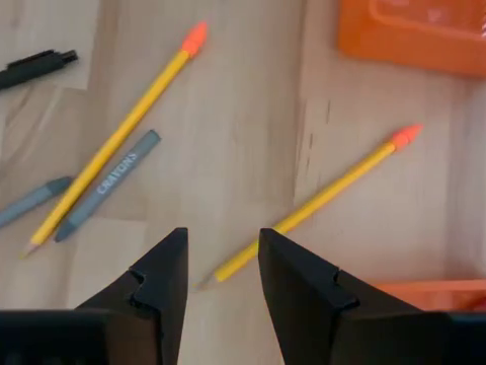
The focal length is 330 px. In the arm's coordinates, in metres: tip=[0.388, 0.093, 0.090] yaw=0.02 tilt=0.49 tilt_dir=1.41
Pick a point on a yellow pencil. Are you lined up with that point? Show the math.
Yellow pencil: pixel (194, 40)
Where the gripper would land: (198, 232)
Gap right in the picture ≈ -0.005 m
Gap up in the picture ≈ 0.122 m
Picture right, in the arm's axes = (cos(yaw), sin(yaw)) = (cos(0.02), sin(0.02)) = (1.000, 0.020)
Picture up, in the arm's axes = (-sin(yaw), cos(yaw)) = (-0.020, 1.000)
Move = gap right × picture right + gap up × picture up = -0.005 × (1.000, 0.020) + 0.122 × (-0.020, 1.000) = (-0.007, 0.122) m
Target = tip + move = (0.388, 0.093) + (-0.007, 0.122) = (0.381, 0.215) m
Length of the move = √((-0.007)² + 0.122²) = 0.122 m
Lined up (within 0.02 m)? 0.122 ≥ 0.02, so no
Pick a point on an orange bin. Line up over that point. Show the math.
Orange bin: pixel (452, 35)
Where the gripper would land: (198, 232)
Gap right in the picture ≈ 0.131 m
Gap up in the picture ≈ 0.106 m
Picture right, in the arm's axes = (cos(yaw), sin(yaw)) = (cos(0.02), sin(0.02)) = (1.000, 0.020)
Picture up, in the arm's axes = (-sin(yaw), cos(yaw)) = (-0.020, 1.000)
Move = gap right × picture right + gap up × picture up = 0.131 × (1.000, 0.020) + 0.106 × (-0.020, 1.000) = (0.129, 0.109) m
Target = tip + move = (0.388, 0.093) + (0.129, 0.109) = (0.517, 0.202) m
Length of the move = √(0.129² + 0.109²) = 0.169 m
Lined up before moving (within 0.02 m)? 0.169 ≥ 0.02, so no
